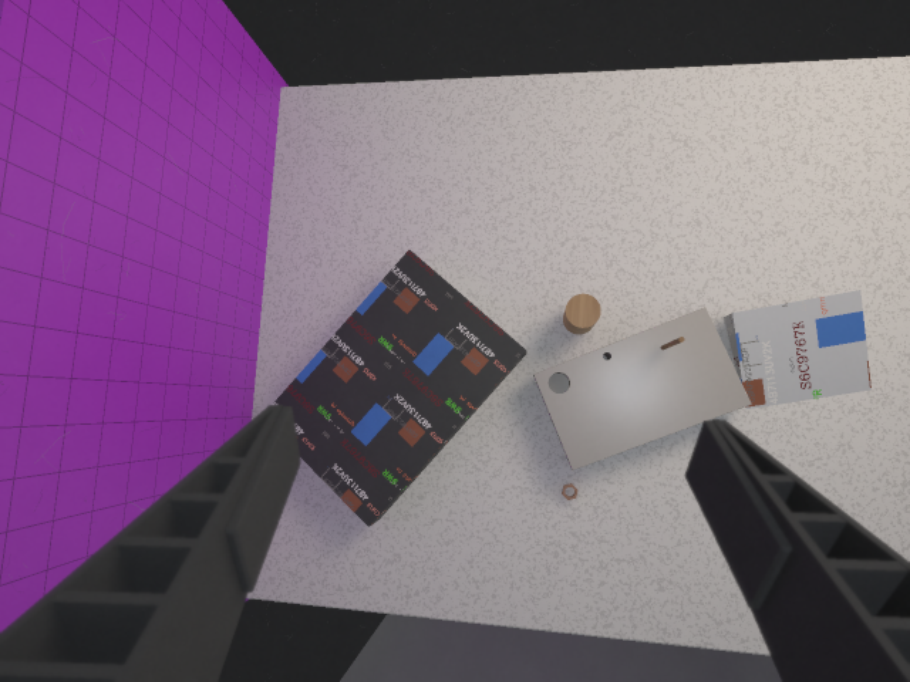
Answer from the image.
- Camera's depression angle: 79 deg
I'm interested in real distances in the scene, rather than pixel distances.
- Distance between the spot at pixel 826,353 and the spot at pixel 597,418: 0.20 m
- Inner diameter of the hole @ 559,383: 0.02 m
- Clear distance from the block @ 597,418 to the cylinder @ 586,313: 0.02 m
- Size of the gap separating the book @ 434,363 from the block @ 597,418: 0.02 m
